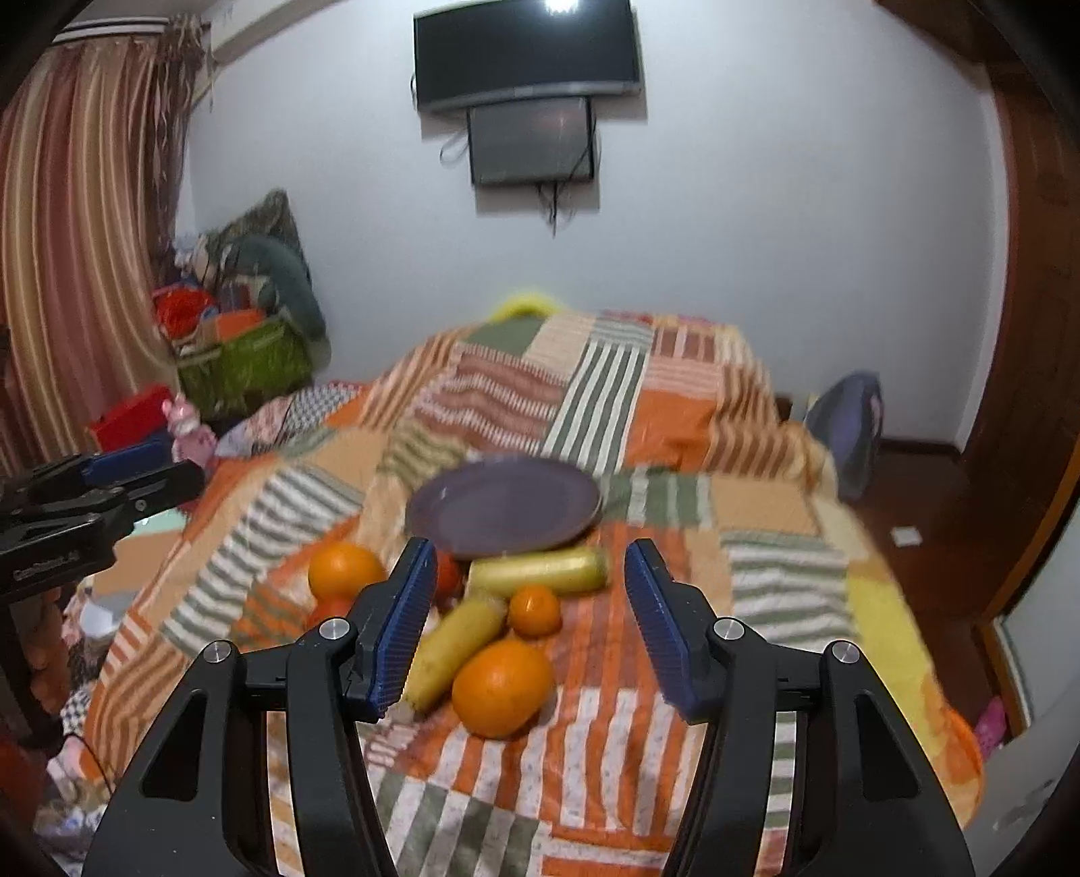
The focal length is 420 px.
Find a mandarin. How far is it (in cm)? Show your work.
Pixel: (534, 610)
Edges: (508, 612), (561, 612)
Size in the image = 561 - 508 = 53 px
Actual size ≈ 3.7 cm
Depth = focal length * actual size / size in the image = 420 * 3.7 / 53 = 29.3 cm
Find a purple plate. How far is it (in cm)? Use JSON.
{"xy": [503, 506], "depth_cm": 42.5}
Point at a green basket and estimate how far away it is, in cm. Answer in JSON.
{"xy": [236, 364], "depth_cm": 121.8}
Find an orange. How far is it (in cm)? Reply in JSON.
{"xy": [503, 687], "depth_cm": 19.5}
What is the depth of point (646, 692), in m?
0.224
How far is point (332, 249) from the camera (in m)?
1.380
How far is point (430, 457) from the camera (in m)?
0.496
